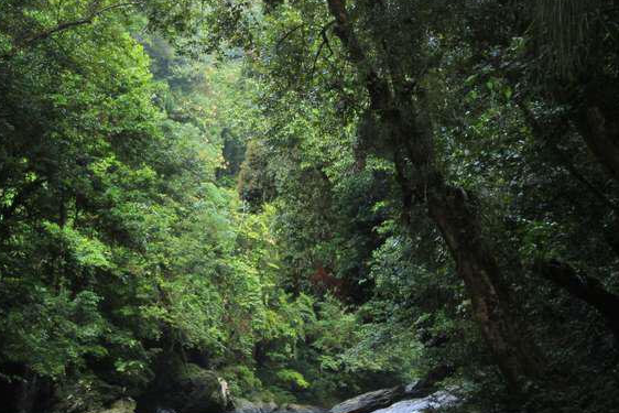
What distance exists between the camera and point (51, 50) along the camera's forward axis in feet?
67.2

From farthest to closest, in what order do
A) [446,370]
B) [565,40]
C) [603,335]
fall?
1. [446,370]
2. [603,335]
3. [565,40]

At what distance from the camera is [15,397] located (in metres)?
26.4

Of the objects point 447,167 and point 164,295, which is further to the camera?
point 164,295

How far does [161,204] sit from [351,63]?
19675 mm

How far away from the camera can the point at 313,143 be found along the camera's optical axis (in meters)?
21.5

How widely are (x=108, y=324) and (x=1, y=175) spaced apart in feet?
36.9

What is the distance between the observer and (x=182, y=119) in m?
53.4

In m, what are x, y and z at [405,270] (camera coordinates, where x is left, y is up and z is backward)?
(-1.92, -1.29, -19.13)

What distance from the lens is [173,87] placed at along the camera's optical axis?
189 ft

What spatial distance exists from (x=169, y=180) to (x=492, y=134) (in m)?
21.6

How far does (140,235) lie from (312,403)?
1115 inches

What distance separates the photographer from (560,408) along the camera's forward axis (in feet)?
39.1

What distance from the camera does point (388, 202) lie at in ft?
48.1

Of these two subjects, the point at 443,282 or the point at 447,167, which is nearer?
the point at 447,167

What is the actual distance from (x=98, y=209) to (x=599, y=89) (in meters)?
16.6

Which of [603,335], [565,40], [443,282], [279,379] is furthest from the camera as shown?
[279,379]

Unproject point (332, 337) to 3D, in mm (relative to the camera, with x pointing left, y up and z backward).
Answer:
(-1126, -6605, -47572)

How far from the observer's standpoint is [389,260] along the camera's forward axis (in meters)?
20.3

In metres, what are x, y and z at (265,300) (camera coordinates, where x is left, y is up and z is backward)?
(2.04, -4.39, -44.13)

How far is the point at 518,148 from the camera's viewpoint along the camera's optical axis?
1062cm

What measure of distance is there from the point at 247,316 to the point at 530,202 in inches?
1290

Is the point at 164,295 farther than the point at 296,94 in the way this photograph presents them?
Yes
